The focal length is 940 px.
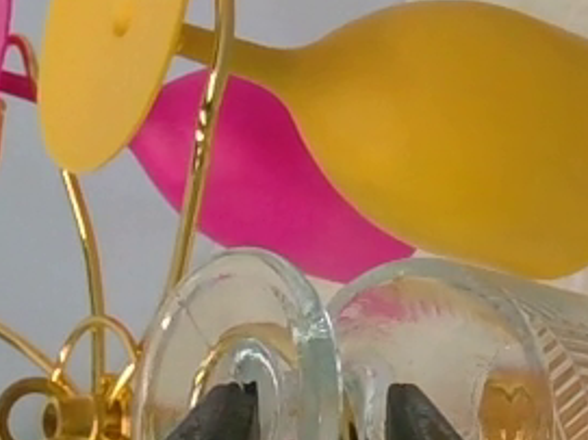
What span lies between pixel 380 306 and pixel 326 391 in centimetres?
4.3

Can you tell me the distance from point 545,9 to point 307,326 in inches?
18.02

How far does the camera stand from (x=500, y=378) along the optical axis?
0.182 m

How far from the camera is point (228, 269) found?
0.547ft

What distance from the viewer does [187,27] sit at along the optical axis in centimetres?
20.2

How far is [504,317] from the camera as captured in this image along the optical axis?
0.611 ft

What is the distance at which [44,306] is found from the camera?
0.796 meters

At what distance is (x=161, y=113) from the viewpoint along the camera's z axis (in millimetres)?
330

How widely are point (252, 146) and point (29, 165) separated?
0.392 meters

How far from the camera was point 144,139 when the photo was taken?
1.092 ft

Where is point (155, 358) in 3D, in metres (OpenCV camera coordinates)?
(-0.027, 0.027, 0.183)

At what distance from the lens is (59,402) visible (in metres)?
0.242

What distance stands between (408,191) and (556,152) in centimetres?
4.4

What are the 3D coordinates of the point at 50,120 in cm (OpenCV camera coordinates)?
(-5.9, -2.4, 23.4)

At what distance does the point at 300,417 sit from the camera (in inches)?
5.82

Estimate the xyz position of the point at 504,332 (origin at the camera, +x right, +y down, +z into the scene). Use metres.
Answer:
(0.042, 0.023, 0.185)
